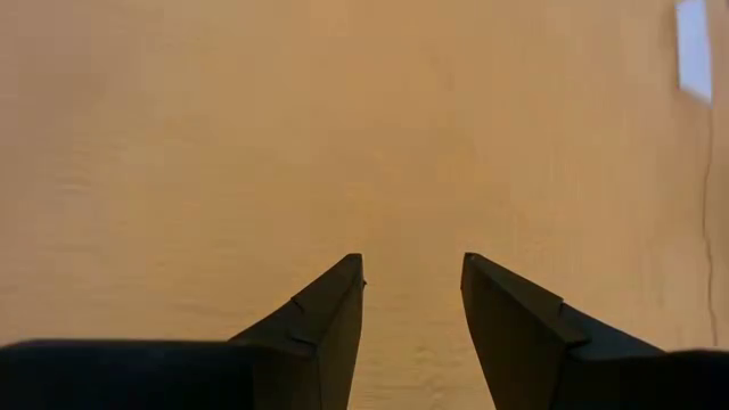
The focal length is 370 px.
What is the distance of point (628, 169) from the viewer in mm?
195

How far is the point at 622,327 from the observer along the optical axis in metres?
0.184

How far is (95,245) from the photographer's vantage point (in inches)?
6.67

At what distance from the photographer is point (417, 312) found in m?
0.178

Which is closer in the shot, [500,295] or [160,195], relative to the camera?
[500,295]

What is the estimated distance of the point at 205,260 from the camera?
174mm

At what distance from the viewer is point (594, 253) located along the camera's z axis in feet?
0.617

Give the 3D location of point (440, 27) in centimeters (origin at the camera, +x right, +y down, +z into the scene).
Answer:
(3.9, -9.7, 19.8)

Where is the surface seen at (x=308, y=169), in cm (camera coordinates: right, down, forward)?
(-2.9, -1.9, 18.3)

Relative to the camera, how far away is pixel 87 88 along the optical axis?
17.8 centimetres

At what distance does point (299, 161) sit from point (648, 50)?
20.5 cm

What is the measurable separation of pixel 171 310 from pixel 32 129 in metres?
0.109

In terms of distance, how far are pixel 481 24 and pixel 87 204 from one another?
0.219 metres

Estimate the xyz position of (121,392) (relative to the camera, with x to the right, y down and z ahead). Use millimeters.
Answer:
(-25, 18, 37)

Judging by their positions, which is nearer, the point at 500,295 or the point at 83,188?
the point at 500,295

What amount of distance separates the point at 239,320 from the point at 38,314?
0.088m

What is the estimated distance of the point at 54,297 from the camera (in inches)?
6.49

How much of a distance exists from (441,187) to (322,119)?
69 mm

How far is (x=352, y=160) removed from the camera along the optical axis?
185 millimetres

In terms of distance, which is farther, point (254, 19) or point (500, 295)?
point (254, 19)

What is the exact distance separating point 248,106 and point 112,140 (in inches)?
2.63
